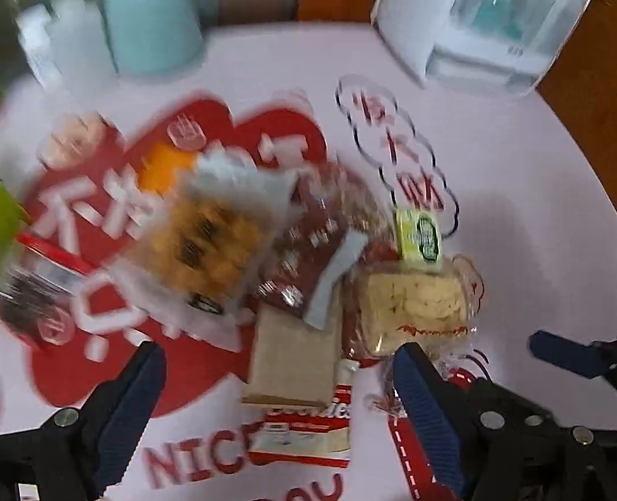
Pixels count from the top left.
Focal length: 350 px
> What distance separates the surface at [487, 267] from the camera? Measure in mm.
313 millimetres
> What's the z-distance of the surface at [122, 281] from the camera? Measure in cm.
21.0 centimetres
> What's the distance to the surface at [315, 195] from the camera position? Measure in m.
0.294 metres
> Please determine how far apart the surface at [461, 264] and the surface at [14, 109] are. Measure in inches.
21.5 inches
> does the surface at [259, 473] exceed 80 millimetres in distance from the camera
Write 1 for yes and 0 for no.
1
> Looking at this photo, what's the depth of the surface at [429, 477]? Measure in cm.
22.2 centimetres
